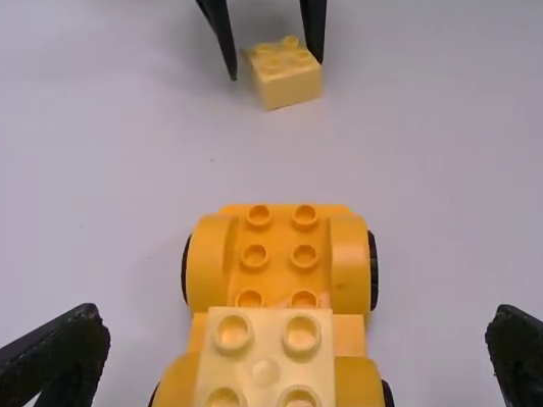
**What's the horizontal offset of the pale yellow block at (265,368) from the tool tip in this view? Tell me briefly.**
Around 0.007m left.

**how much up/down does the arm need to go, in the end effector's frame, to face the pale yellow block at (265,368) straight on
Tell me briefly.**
Estimate: 0.005m down.

